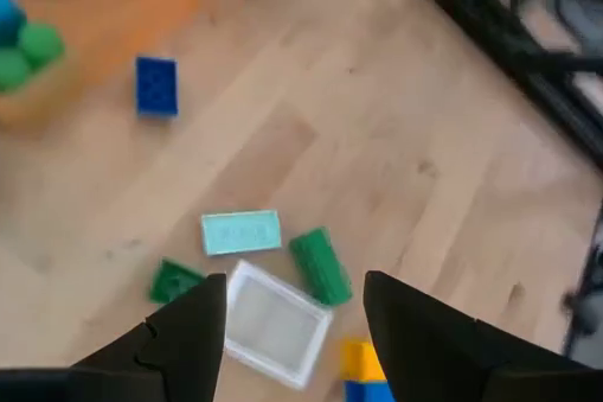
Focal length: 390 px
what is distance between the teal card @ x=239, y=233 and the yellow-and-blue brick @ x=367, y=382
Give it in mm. About 155 millimetres.
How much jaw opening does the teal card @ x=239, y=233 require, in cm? About 3.4 centimetres.
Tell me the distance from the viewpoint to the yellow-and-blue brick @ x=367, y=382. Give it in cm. About 30.0 centimetres.
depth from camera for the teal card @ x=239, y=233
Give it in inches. About 12.3 inches.
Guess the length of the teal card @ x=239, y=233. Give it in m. About 0.066 metres.
